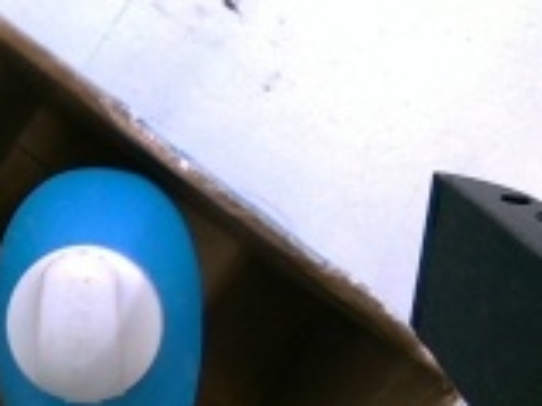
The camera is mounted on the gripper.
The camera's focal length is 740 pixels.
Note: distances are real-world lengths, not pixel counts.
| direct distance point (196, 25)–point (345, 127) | 0.084 metres. |
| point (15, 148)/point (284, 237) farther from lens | Point (15, 148). |
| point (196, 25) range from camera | 0.346 metres. |
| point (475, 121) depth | 0.365 metres. |
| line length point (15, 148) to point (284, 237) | 0.189 metres. |
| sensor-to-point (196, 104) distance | 0.345 metres. |
